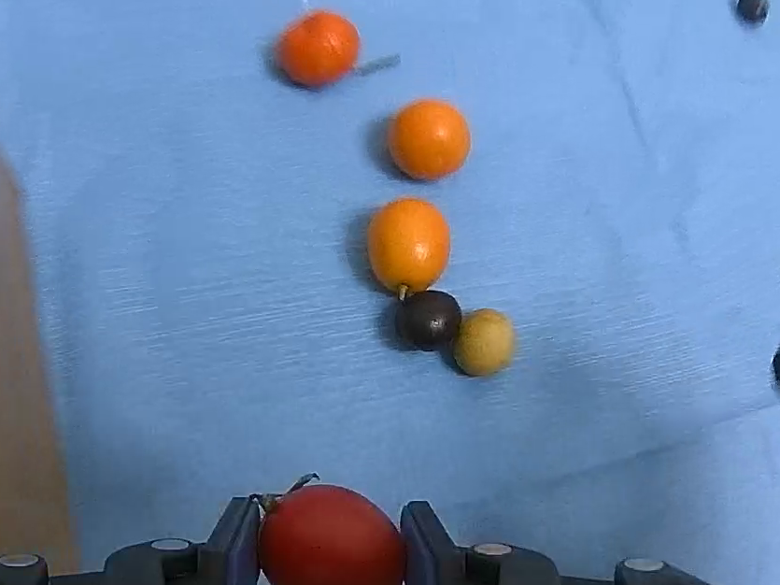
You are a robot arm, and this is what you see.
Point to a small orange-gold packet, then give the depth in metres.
I don't see any small orange-gold packet in this image.
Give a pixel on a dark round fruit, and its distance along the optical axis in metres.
x=428, y=320, 0.27 meters
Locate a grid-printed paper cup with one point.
I don't see the grid-printed paper cup anywhere in the frame.
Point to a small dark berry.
x=750, y=7
